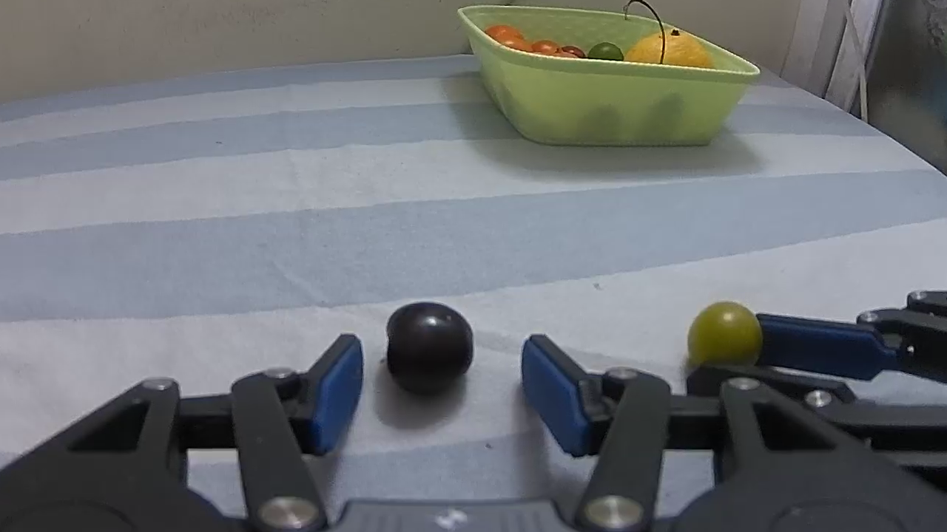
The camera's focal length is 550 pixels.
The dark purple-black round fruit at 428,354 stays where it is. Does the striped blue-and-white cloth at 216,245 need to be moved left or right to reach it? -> Right
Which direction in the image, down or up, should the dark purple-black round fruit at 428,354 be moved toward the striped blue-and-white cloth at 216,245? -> Up
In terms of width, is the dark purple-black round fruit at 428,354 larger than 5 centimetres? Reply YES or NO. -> NO
